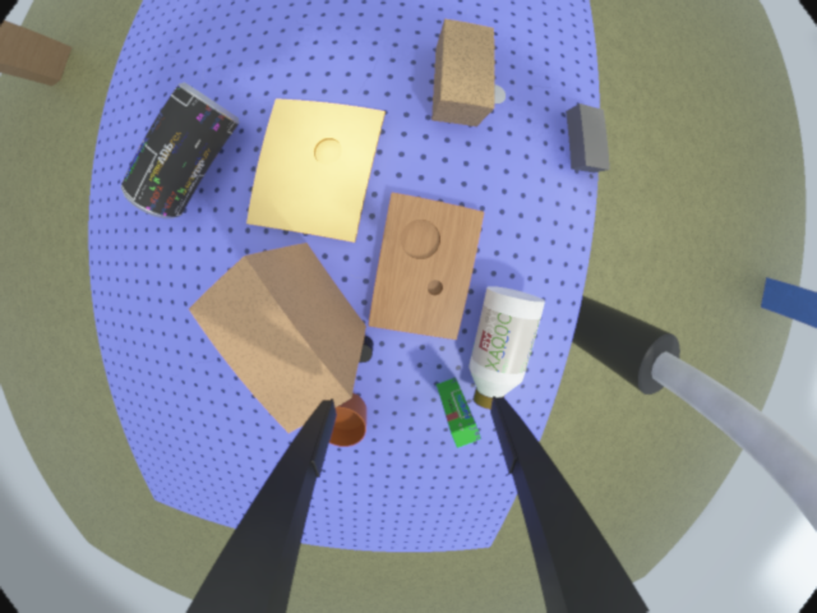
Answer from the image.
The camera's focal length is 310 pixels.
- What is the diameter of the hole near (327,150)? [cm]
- 2.5 centimeters.
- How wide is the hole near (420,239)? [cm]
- 3.4 centimeters.
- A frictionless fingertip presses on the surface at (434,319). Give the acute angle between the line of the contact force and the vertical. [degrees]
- 0 degrees.
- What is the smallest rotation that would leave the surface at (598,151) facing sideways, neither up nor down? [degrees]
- 90 degrees.
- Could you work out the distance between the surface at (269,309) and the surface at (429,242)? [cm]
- 15.8 centimeters.
